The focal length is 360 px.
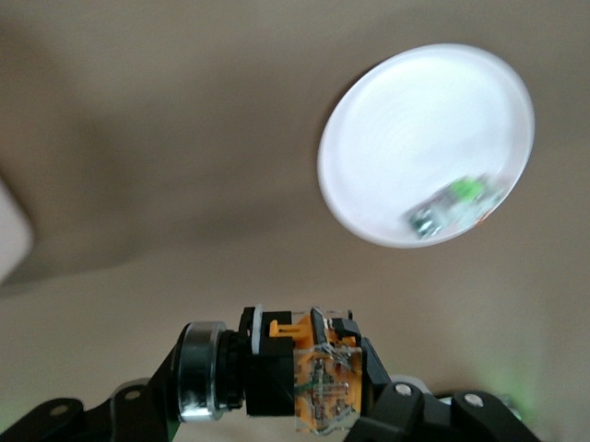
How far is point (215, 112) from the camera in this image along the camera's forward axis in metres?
0.32

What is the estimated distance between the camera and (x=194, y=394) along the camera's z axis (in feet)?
0.39

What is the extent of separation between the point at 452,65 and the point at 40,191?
40.5 cm

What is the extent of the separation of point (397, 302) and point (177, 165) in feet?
0.96

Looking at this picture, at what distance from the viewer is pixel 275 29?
0.926ft

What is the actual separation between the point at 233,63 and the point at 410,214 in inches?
8.56

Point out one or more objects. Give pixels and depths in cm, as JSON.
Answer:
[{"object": "pink plate", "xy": [406, 120], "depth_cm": 31.3}, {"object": "orange switch", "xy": [318, 373], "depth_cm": 11.9}]

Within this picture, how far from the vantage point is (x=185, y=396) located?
0.12 meters

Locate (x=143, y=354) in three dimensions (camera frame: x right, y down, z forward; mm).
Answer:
(-208, 179, 481)

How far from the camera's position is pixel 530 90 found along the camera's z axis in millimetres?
302

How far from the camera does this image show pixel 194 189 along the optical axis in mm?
355

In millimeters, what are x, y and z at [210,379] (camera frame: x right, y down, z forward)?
(-29, 52, 117)

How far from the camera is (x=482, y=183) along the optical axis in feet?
1.09

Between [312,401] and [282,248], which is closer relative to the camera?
[312,401]

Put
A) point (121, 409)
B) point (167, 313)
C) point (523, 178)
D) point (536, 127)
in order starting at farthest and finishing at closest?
point (167, 313), point (523, 178), point (536, 127), point (121, 409)

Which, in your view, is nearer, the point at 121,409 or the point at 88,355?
the point at 121,409

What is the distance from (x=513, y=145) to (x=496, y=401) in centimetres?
28.6

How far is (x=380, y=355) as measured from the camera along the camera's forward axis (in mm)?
478
